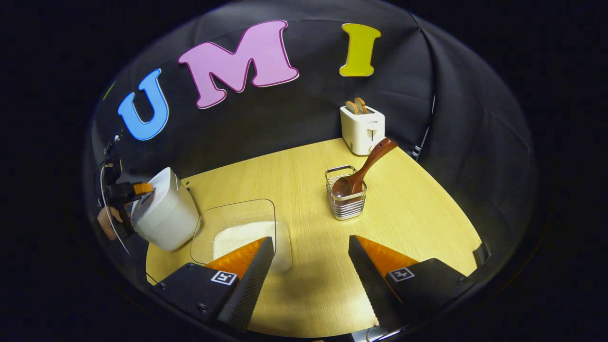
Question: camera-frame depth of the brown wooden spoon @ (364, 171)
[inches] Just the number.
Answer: 12.1

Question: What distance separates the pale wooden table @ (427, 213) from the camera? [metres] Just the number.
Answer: 0.305

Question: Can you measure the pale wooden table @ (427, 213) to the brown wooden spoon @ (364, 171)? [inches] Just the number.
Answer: 9.8

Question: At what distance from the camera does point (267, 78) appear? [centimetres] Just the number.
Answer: 38.9

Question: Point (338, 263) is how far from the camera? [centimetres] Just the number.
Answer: 27.6

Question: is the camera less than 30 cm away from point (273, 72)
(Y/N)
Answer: N

